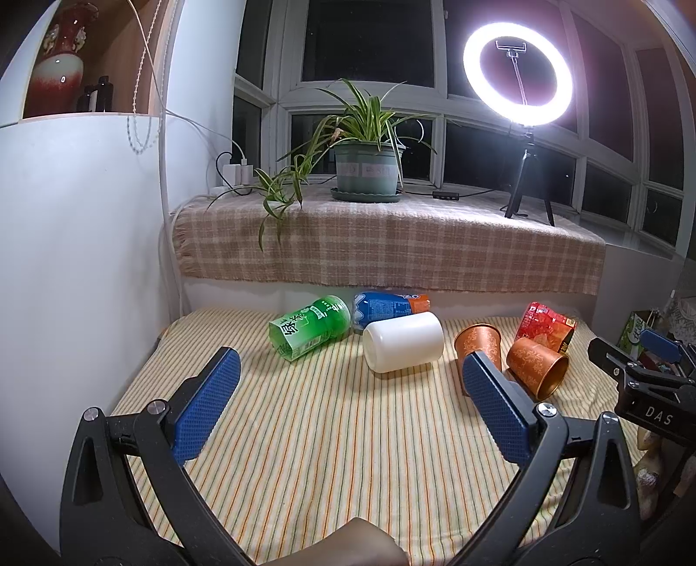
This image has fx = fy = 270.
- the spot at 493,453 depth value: 219 millimeters
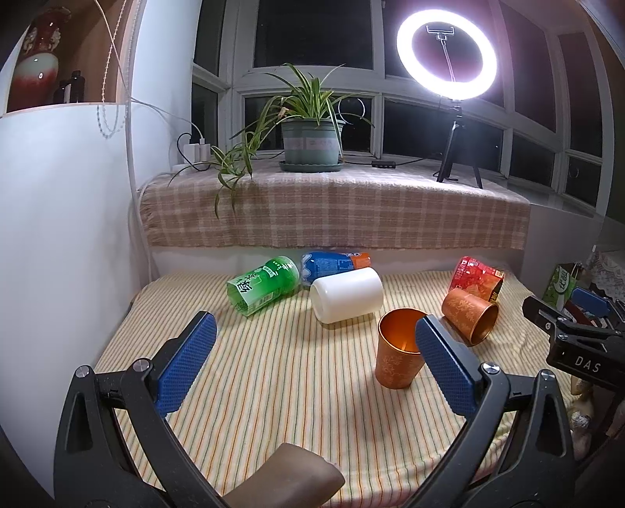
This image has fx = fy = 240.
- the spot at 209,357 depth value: 286 millimeters
